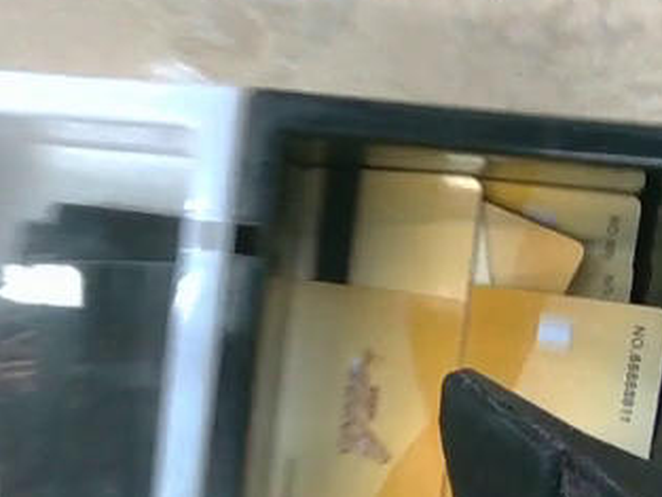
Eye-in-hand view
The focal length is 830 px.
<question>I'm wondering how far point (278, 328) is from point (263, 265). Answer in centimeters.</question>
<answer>4.1 centimeters.</answer>
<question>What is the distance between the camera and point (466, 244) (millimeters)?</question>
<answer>246 millimeters.</answer>
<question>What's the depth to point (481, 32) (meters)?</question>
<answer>0.269 meters.</answer>
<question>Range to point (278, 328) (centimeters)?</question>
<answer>23.1 centimeters.</answer>
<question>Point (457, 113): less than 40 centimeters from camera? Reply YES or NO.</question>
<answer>YES.</answer>
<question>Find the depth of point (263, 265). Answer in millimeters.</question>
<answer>195 millimeters.</answer>
